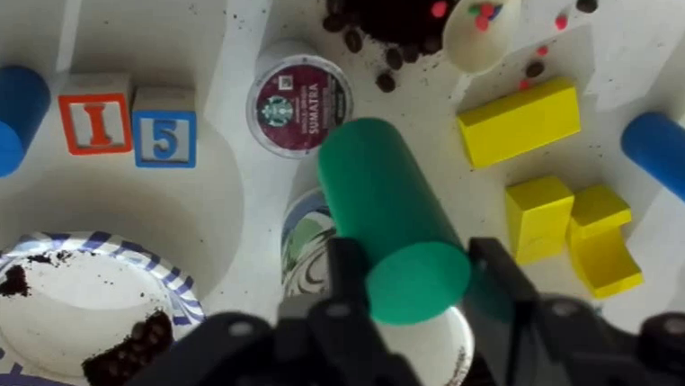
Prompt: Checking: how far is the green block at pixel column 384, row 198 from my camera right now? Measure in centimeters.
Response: 17.1

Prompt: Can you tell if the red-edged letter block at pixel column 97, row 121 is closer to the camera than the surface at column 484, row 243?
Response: no

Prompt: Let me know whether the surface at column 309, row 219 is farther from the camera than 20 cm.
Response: yes

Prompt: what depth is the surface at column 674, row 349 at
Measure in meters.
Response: 0.119

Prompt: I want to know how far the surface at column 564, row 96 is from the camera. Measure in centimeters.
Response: 35.3

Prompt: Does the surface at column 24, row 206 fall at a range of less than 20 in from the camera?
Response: yes

